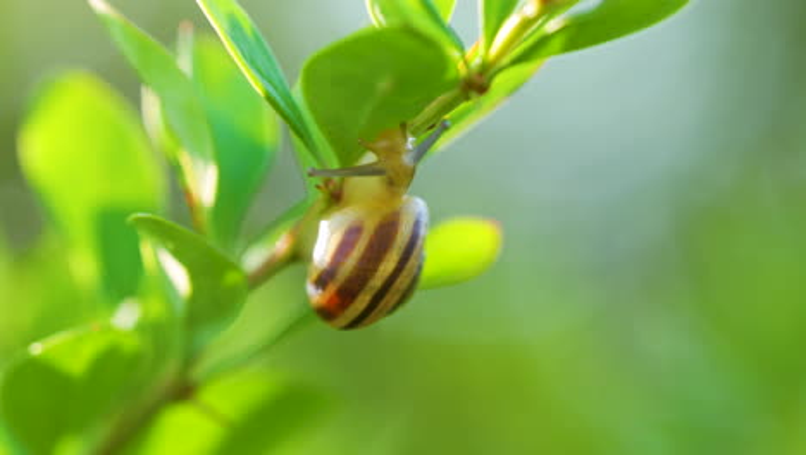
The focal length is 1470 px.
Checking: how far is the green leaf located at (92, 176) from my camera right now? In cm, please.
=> 15.3 centimetres or so.
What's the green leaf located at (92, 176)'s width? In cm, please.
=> 1.2 centimetres wide.
